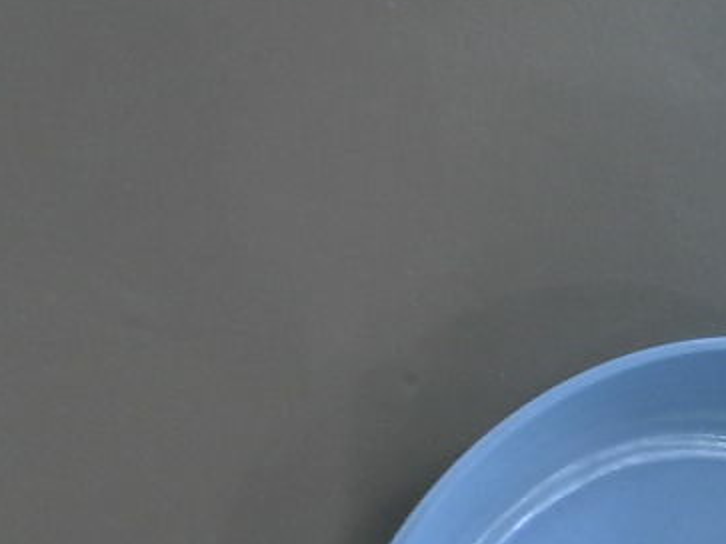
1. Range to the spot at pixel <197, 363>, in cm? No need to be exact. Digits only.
22
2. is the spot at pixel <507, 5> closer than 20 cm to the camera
no
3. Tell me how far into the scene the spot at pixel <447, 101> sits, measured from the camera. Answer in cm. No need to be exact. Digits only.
24
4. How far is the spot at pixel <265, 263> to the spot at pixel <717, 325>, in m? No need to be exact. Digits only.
0.12
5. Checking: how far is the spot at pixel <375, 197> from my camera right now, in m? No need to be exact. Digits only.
0.24
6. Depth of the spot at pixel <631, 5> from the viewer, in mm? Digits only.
257
